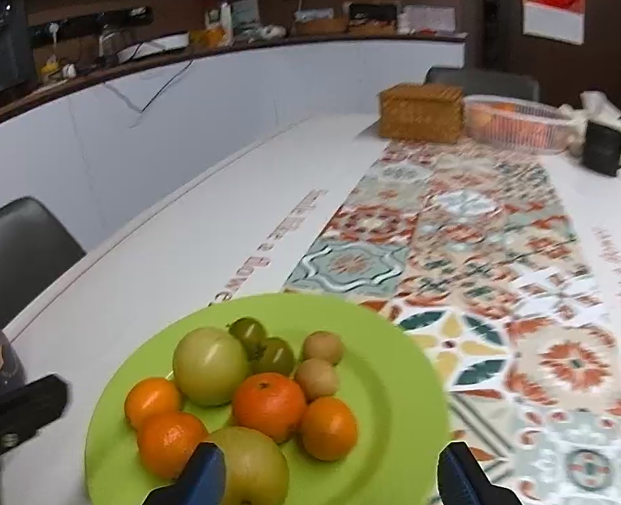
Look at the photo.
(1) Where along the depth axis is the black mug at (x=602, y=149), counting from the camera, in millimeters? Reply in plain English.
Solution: From where the picture was taken, the black mug at (x=602, y=149) is about 601 millimeters away.
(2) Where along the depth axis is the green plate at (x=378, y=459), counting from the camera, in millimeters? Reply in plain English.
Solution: From where the picture was taken, the green plate at (x=378, y=459) is about 188 millimeters away.
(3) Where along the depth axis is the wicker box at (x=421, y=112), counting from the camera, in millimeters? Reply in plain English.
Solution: From where the picture was taken, the wicker box at (x=421, y=112) is about 738 millimeters away.
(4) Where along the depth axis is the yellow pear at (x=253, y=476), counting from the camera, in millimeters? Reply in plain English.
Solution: From where the picture was taken, the yellow pear at (x=253, y=476) is about 148 millimeters away.
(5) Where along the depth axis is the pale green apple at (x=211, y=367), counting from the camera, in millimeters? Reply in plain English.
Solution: From where the picture was taken, the pale green apple at (x=211, y=367) is about 224 millimeters away.
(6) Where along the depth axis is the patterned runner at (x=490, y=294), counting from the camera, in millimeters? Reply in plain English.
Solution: From where the picture was taken, the patterned runner at (x=490, y=294) is about 321 millimeters away.
